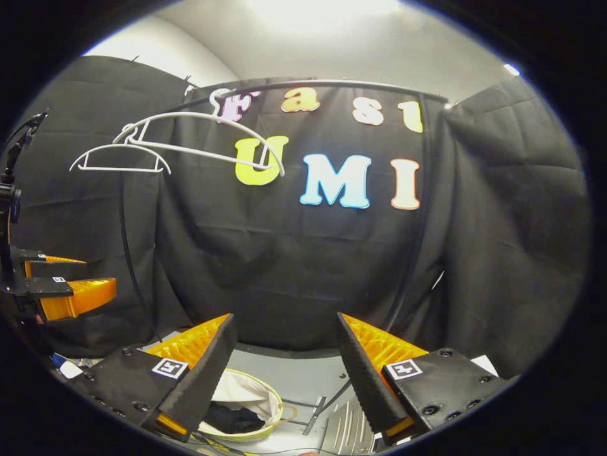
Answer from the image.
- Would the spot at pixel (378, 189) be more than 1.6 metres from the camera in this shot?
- no
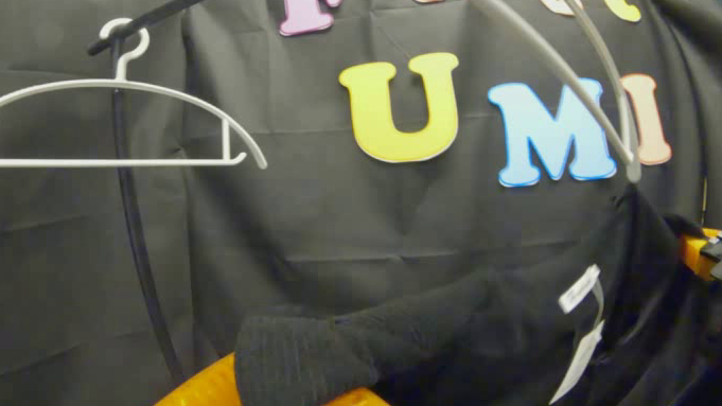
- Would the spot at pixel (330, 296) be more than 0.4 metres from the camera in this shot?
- yes
